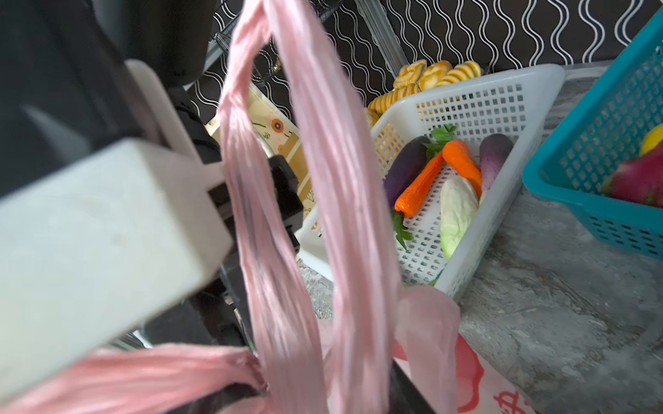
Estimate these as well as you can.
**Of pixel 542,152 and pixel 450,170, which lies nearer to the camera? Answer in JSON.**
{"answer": "pixel 542,152"}

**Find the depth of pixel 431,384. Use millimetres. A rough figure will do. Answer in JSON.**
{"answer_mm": 145}

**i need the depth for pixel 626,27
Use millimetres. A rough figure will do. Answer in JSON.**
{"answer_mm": 459}

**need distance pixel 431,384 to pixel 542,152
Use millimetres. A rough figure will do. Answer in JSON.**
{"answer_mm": 255}

